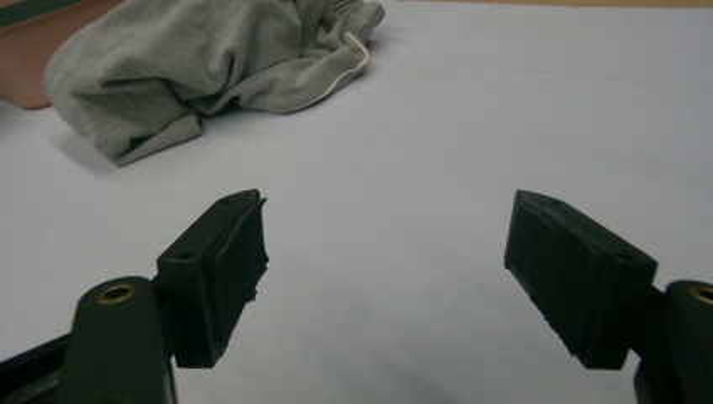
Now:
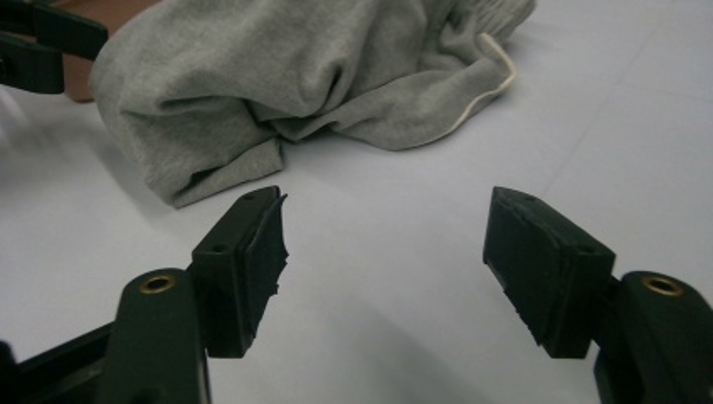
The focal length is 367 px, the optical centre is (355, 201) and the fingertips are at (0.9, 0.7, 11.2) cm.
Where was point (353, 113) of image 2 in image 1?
[248, 88]
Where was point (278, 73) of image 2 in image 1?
[188, 59]
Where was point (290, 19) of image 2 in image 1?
[193, 23]
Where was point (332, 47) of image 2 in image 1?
[226, 41]
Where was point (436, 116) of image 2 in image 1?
[308, 87]
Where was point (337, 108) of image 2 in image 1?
[236, 85]
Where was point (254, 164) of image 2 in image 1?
[178, 130]
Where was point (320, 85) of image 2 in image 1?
[220, 67]
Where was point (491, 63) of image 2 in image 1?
[348, 49]
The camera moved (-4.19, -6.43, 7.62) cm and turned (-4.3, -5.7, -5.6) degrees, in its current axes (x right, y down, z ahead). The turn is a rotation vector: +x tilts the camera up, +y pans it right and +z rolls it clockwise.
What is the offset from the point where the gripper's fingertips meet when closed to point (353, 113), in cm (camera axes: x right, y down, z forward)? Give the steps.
Match in image 1: (248, 88)
Lens distortion: small
Without the rotation = (248, 88) rotated by (4.3, 5.7, 5.6) degrees = (297, 52)
Parallax in y = 52 − 113 = -61 px
Pixels from centre = 52 − 201 = -149 px
Depth = (focal length × move down − pixels from centre × move ahead) ÷ parallax = (367 × (-6.43) − (-149) × 7.62) ÷ (-61) = (-2359.81 − (-1135.38)) ÷ (-61) = -1224.43 ÷ (-61) = 20.1 cm
Right of the camera = (x − centre x) × depth ÷ focal length = (353 − 355) × 20.1 ÷ 367 = -0.1 cm
Down from the camera = (y − centre y) × depth ÷ focal length = (113 − 201) × 20.1 ÷ 367 = -4.8 cm
Offset = (right, down, depth) − fingertips = (-0.1, -4.8, 20.1) − (0.9, 0.7, 11.2) = (-1.0, -5.5, 8.9) cm
Between the fingers? no
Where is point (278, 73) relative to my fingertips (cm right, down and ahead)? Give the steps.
Match in image 1: (188, 59)
Lens distortion: small
Without the rotation = (188, 59) rotated by (4.3, 5.7, 5.6) degrees = (241, 18)
Parallax in y = 18 − 73 = -55 px
Pixels from centre = 18 − 201 = -183 px
Depth = (focal length × move down − pixels from centre × move ahead) ÷ parallax = (367 × (-6.43) − (-183) × 7.62) ÷ (-55) = (-2359.81 − (-1394.46)) ÷ (-55) = -965.35 ÷ (-55) = 17.6 cm
Right of the camera = (x − centre x) × depth ÷ focal length = (278 − 355) × 17.6 ÷ 367 = -3.7 cm
Down from the camera = (y − centre y) × depth ÷ focal length = (73 − 201) × 17.6 ÷ 367 = -6.1 cm
Offset = (right, down, depth) − fingertips = (-3.7, -6.1, 17.6) − (0.9, 0.7, 11.2) = (-4.6, -6.8, 6.4) cm
Between the fingers? no
